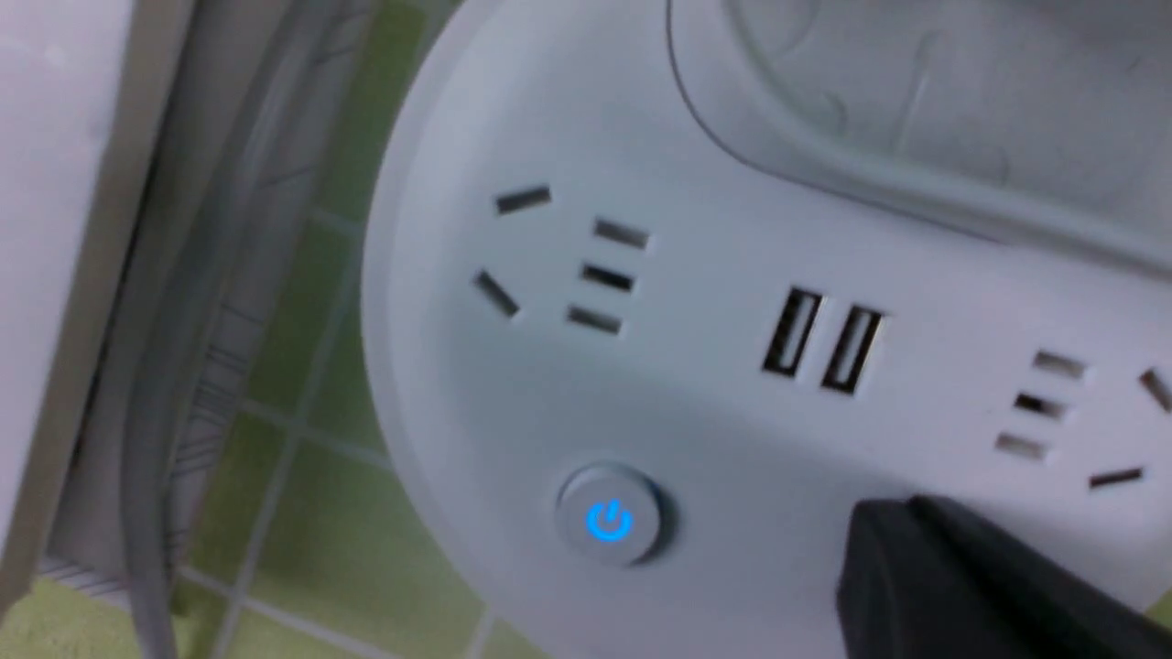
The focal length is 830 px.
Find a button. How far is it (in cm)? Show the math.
Position in the image: (608, 502)
Edge pixels: (563, 488), (656, 537)
Size in pixels = √((656 - 563)² + (537 - 488)²) = 105 px
Physical size ≈ 1.5 cm
Distance = focal length · physical size / size in pixels = 830 · 1.5 / 105 = 11.9 cm
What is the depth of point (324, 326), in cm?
14.8
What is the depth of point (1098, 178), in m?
0.106
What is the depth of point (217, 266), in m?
0.143
